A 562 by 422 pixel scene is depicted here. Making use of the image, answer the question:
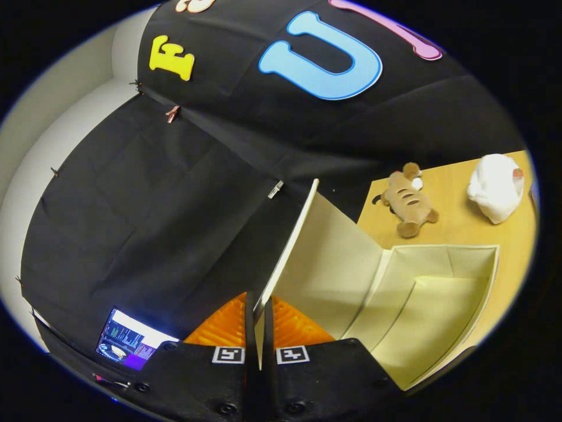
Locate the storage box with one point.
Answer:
(426,305)

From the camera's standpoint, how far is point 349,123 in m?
0.581

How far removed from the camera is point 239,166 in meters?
0.961

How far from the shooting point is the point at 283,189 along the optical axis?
102.0 cm

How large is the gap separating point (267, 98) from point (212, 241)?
29.42 inches

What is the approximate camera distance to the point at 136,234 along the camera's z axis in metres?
0.701

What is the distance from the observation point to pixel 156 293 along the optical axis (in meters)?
0.675

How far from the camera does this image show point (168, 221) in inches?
30.41

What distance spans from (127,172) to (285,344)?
107.3 cm

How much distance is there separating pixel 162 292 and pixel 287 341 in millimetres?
898

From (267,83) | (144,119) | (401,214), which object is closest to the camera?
(401,214)

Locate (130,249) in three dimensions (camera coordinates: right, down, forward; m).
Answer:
(-0.691, 0.199, 0.670)

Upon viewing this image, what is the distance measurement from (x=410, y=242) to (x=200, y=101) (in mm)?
1098

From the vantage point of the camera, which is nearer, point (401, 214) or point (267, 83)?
point (401, 214)

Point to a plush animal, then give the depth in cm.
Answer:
[407, 199], 44.4 cm

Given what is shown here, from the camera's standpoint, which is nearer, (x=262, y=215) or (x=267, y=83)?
(x=267, y=83)

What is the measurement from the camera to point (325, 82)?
45.4cm

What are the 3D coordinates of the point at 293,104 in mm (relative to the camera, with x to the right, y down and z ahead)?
(57, -451, 605)

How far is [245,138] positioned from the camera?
91.4 cm
